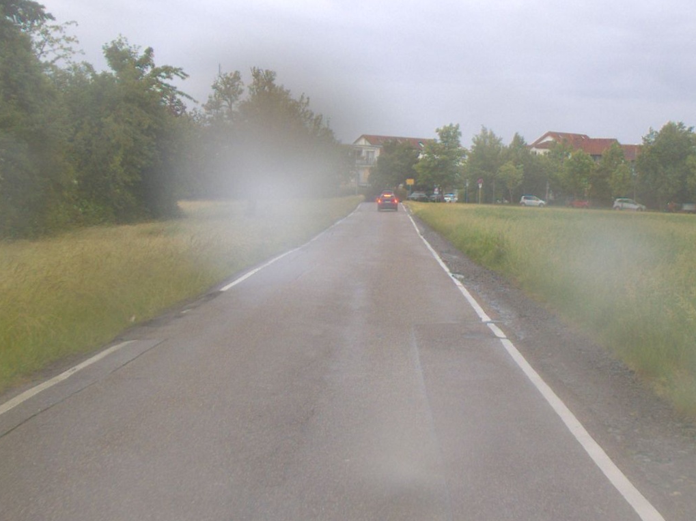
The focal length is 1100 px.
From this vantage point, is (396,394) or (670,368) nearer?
(396,394)

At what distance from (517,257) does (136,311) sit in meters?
10.8

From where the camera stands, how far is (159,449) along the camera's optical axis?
275 inches

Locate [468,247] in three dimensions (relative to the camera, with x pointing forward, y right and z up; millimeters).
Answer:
(32784, 3599, 364)

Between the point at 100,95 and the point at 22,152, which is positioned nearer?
the point at 22,152

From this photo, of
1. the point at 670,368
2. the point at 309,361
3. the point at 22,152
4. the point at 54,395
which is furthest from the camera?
the point at 22,152

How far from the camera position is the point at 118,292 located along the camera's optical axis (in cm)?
1327

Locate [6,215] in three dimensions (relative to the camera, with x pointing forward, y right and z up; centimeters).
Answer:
(3537, -1072, 137)

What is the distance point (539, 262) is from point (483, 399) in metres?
11.7

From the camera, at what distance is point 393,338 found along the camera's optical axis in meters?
12.5

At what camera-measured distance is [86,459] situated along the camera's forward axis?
6.77m

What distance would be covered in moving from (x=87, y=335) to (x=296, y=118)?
159 feet

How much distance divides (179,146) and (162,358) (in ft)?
134

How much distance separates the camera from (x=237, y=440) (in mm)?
7154

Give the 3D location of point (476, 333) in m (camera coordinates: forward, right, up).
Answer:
(13.30, 1.55, -0.84)

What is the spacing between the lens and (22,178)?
34.6 meters

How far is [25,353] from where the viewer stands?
10795 mm

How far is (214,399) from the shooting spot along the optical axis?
8667 mm

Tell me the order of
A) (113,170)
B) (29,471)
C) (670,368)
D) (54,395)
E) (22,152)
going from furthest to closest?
(113,170) > (22,152) > (670,368) > (54,395) > (29,471)

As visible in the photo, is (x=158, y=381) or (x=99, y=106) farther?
(x=99, y=106)

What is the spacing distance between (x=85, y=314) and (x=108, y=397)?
4673 millimetres

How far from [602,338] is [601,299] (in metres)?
1.70

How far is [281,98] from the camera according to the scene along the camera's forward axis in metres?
62.2
